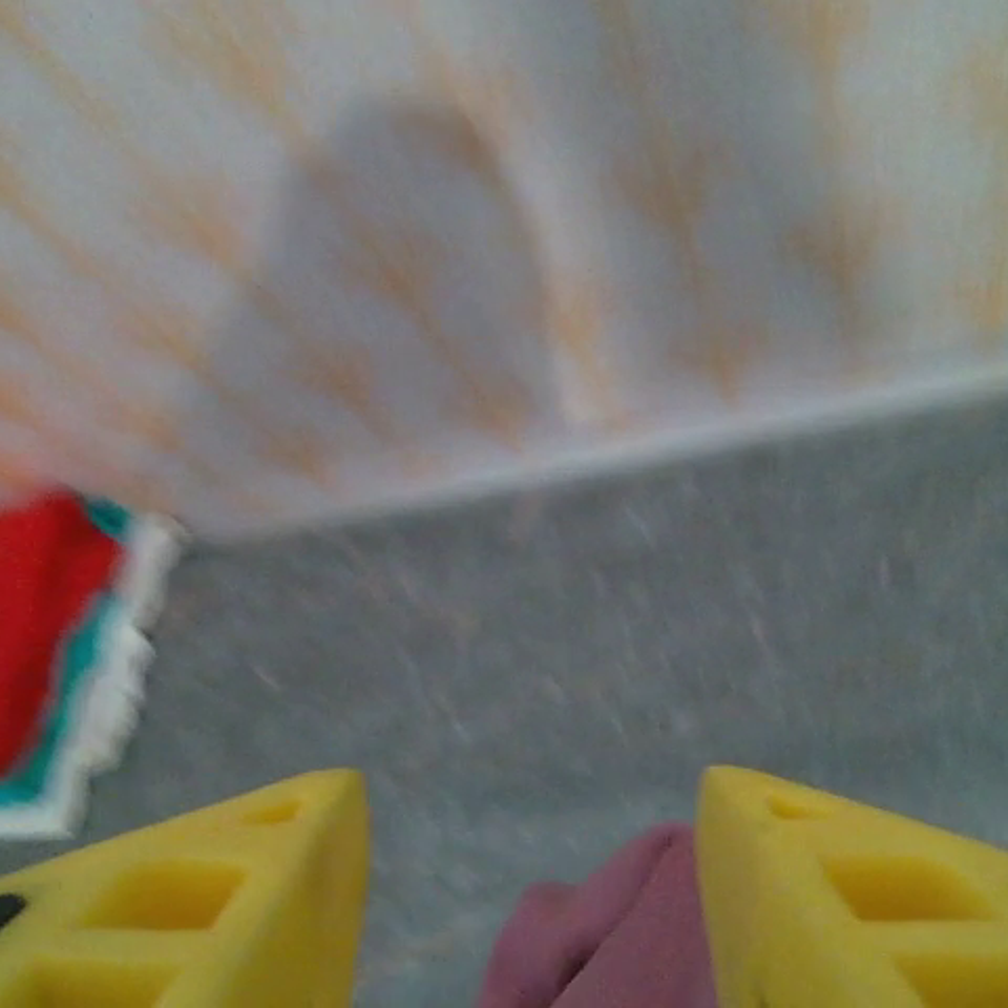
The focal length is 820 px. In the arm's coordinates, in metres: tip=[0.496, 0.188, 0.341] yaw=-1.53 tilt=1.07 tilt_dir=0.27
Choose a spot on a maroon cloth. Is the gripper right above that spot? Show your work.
Maroon cloth: at (616, 939)
Going straight down, the gripper lands at: (824, 956)
Error right in the picture ≈ -0.080 m
Error up in the picture ≈ 0.006 m
Picture right, in the arm's axes = (cos(yaw), sin(yaw)) = (cos(-1.53), sin(-1.53)) = (0.041, -0.999)
Picture up, in the arm's axes = (-sin(yaw), cos(yaw)) = (0.999, 0.041)
Move = error right × picture right + error up × picture up = -0.080 × (0.041, -0.999) + 0.006 × (0.999, 0.041) = (0.003, 0.080) m
Goal = tip + move = (0.496, 0.188) + (0.003, 0.080) = (0.499, 0.268) m
Distance to move = √(0.003² + 0.080²) = 0.080 m
Lined up (within 0.02 m)? 0.080 ≥ 0.02, so no
